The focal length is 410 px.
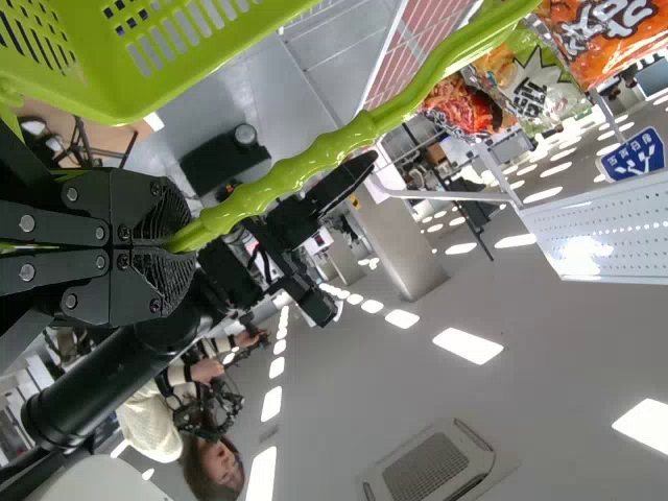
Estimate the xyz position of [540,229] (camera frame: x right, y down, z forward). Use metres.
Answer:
(0.440, -0.037, 0.869)

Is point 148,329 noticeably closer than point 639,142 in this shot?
Yes

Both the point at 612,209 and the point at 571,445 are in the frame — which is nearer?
the point at 612,209

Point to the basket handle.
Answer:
[314,151]

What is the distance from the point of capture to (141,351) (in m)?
0.490

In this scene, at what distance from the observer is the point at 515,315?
362.8 cm

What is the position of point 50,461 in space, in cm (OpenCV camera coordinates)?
(-21.7, 16.5, 31.1)

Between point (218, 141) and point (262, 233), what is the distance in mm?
2394

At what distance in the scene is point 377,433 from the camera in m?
3.246

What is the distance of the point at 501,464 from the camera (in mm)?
2275

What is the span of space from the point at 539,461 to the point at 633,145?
6.244 feet

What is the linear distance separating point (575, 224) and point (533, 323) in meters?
2.940

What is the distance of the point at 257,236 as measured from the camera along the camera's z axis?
19.91 inches

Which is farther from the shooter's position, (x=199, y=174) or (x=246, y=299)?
(x=199, y=174)

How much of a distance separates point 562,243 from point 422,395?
2.834m

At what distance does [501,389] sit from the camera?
2.856m

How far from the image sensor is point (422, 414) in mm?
3125

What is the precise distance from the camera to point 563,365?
106.96 inches
